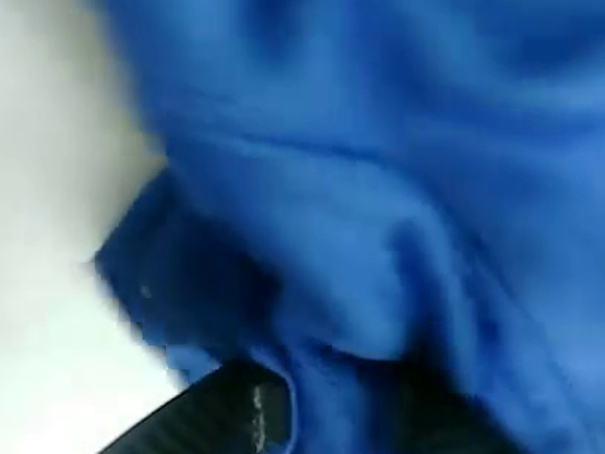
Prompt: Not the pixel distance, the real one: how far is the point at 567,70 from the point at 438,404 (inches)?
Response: 2.2

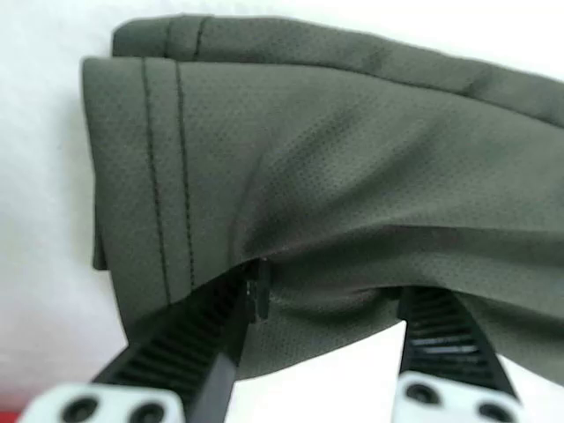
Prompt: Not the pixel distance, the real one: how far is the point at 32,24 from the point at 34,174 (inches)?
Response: 1.5

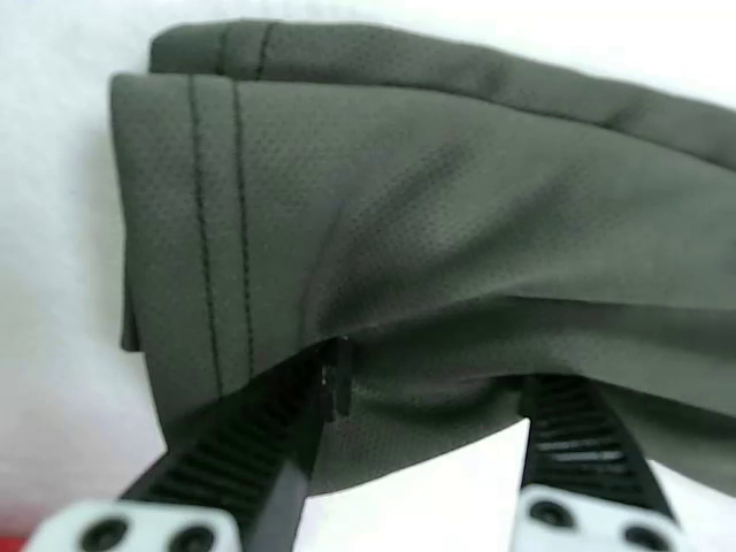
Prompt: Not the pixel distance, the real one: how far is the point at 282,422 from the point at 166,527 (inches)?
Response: 1.2

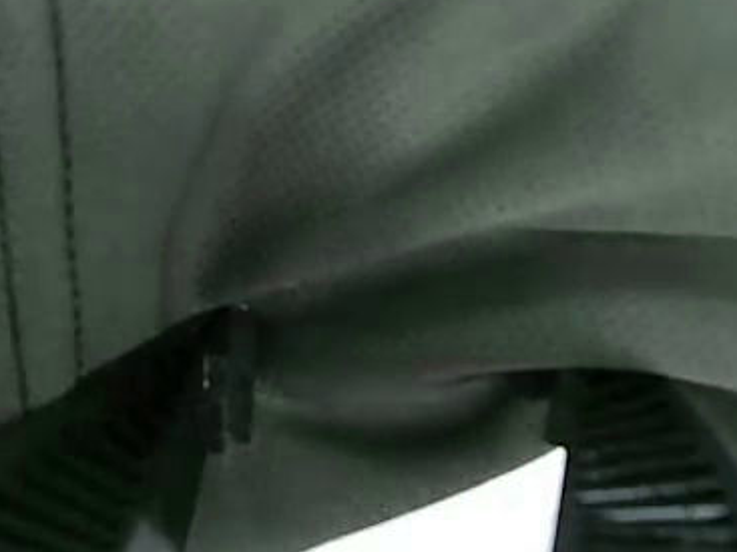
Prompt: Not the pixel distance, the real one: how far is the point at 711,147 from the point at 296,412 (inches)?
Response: 2.4

